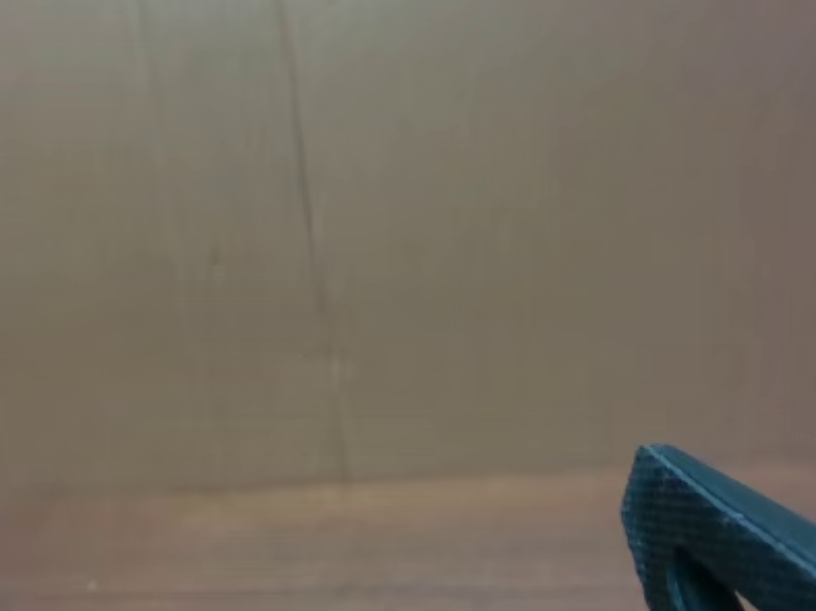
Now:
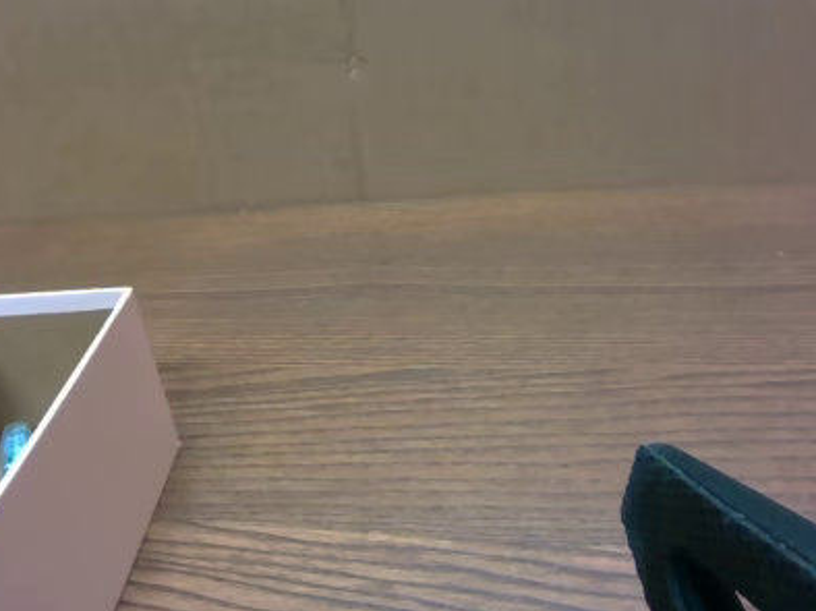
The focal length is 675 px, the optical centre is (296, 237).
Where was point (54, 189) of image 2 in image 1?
[51, 466]
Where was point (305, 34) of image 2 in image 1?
[291, 334]
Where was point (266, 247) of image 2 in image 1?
[256, 536]
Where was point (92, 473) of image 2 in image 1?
out of view
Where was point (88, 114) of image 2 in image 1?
[90, 399]
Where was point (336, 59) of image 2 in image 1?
[319, 355]
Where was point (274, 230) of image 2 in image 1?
[263, 516]
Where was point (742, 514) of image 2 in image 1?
on the gripper
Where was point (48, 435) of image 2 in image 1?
out of view
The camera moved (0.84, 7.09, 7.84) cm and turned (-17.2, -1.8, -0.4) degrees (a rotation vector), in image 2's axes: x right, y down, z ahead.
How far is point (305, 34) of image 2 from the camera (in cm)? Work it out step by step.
Same point in image 1: (291, 334)
Lens distortion: small
Without the rotation = (291, 334) rotated by (17.2, 1.8, 0.4) degrees = (312, 130)
Parallax in y = 130 − 34 = 96 px
Pixels from centre = 130 − 237 = -107 px
Depth = (focal length × move down − pixels from centre × move ahead) ÷ parallax = (675 × 7.09 − (-107) × 7.84) ÷ 96 = (4785.75 − (-838.88)) ÷ 96 = 5624.63 ÷ 96 = 58.6 cm
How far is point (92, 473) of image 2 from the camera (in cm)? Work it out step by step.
Same point in image 1: out of view, so can't triangulate
Estimated depth ≈ 27.7 cm
